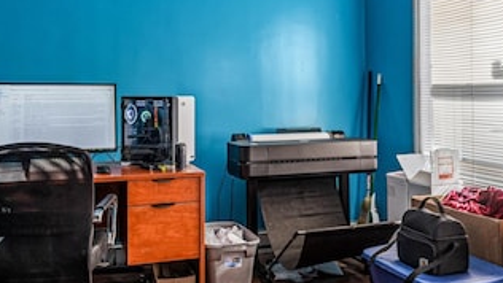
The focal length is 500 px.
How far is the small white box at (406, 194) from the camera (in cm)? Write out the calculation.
Endpoints: (398, 170), (398, 221)
Physical size ≈ 34.4 cm
Size in pixels = 221 − 170 = 51 px
Depth = focal length × physical size ÷ size in pixels = 500 × 34.4 ÷ 51 = 337.3 cm
